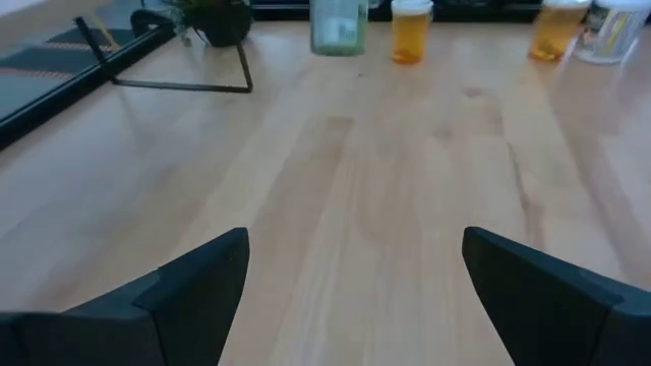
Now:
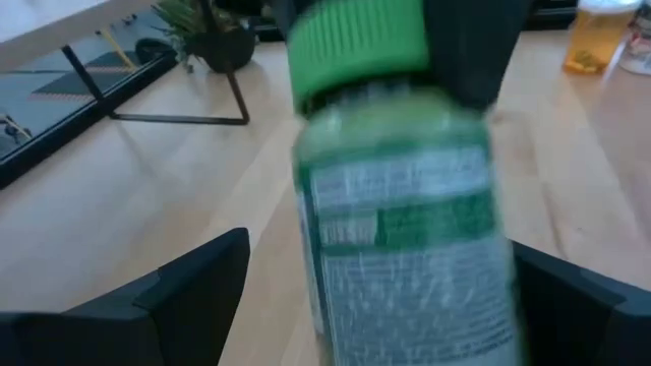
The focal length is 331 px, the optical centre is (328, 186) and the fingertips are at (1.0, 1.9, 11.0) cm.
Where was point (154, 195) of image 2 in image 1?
[155, 159]
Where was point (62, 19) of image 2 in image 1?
out of view
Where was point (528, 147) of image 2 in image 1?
[497, 116]
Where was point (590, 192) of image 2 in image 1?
[544, 150]
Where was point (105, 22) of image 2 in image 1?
out of view
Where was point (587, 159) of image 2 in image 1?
[543, 126]
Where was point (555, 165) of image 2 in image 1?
[518, 129]
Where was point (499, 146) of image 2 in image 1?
[473, 114]
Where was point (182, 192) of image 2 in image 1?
[185, 155]
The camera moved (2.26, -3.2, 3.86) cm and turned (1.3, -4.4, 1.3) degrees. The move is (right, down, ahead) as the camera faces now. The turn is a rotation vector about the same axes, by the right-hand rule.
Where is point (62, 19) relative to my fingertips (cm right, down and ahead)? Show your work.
Same point in image 1: out of view, so can't triangulate
Depth by eye ≈ 17.9 cm
Right of the camera ≈ -14.6 cm
Down from the camera ≈ -9.2 cm
Offset = (right, down, depth) - fingertips = (-14.6, -9.2, 17.9) - (1.0, 1.9, 11.0) = (-15.6, -11.1, 6.9) cm
Is that point where the fingertips would close? no
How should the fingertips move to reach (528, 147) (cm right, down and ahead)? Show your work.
Same point in image 1: (497, 116)
Lens distortion: small
With the camera's turn undone = (497, 116) rotated by (-1.3, 4.4, -1.3) degrees = (528, 117)
Parallax in y = 117 - 147 = -30 px
Pixels from centre = 117 - 186 = -69 px
Depth = (focal length * move down - pixels from centre * move ahead) / parallax = (331 * (-3.2) - (-69) * 3.86) / (-30) = (-1059.2 - (-266.34)) / (-30) = -792.86 / (-30) = 26.4 cm
Right of the camera ≈ 16.1 cm
Down from the camera ≈ -3.1 cm
Offset = (right, down, depth) - fingertips = (16.1, -3.1, 26.4) - (1.0, 1.9, 11.0) = (15.1, -5.0, 15.4) cm
Is that point where the fingertips would close? no
